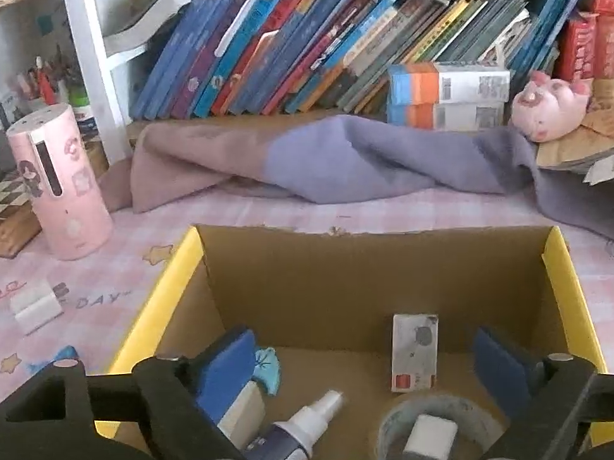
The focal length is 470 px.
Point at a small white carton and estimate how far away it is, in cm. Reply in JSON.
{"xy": [413, 352], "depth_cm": 30.7}
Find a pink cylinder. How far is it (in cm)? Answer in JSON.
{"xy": [61, 186], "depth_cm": 42.2}
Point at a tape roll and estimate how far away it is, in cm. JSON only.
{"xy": [473, 411], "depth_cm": 25.9}
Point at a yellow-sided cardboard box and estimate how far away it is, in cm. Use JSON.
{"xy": [564, 280], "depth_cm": 24.3}
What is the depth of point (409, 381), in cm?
30.7
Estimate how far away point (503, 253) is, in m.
0.284
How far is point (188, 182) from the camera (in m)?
0.549
